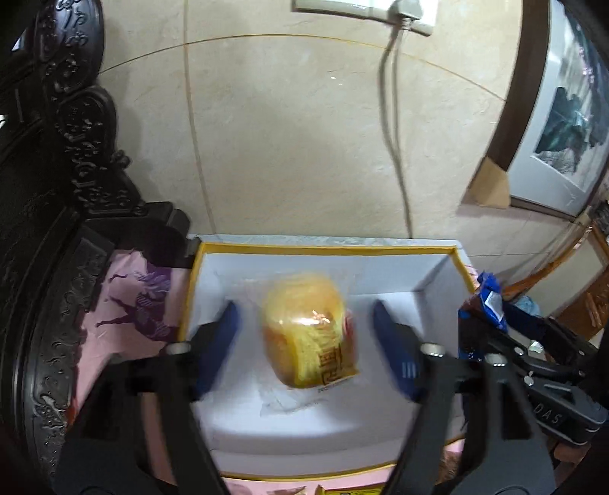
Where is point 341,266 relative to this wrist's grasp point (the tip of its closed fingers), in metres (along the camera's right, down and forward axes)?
(0.046, -0.005, 0.151)

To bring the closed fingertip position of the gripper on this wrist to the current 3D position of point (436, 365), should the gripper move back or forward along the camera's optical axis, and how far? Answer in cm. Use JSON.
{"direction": "back", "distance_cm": 6.0}

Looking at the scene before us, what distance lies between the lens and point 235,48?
0.20 meters

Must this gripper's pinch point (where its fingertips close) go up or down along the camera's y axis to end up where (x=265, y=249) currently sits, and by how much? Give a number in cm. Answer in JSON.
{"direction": "up", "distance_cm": 2.6}

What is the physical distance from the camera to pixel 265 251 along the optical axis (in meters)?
0.26

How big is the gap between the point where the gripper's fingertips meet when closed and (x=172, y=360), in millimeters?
78

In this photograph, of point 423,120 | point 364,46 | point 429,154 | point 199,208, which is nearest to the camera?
point 364,46

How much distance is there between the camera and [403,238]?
461 millimetres

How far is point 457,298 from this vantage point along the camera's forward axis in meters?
0.26

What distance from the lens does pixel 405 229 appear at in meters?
0.44

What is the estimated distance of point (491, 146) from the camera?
286 mm

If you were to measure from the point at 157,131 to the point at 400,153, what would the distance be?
363 mm

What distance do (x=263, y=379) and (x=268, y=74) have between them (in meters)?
0.38

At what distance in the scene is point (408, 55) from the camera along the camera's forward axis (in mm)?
203

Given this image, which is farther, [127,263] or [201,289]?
[127,263]

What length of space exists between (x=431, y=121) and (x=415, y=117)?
28 mm

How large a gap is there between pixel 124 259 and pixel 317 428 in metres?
0.42

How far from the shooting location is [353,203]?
390 mm

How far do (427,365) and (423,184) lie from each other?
1.182ft

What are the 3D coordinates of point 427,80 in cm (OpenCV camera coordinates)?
(16.5, -21.8, 22.6)

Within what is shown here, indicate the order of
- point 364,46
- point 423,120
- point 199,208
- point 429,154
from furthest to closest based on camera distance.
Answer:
point 199,208
point 429,154
point 423,120
point 364,46

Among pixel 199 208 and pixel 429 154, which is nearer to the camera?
pixel 429 154

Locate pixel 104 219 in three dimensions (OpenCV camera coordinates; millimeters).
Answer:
(-311, -35, 264)

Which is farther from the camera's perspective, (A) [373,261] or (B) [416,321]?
(B) [416,321]

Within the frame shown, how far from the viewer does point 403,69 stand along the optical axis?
219 mm

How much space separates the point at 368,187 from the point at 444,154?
145 mm

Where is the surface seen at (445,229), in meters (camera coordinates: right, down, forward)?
(0.309, -0.027, 0.449)
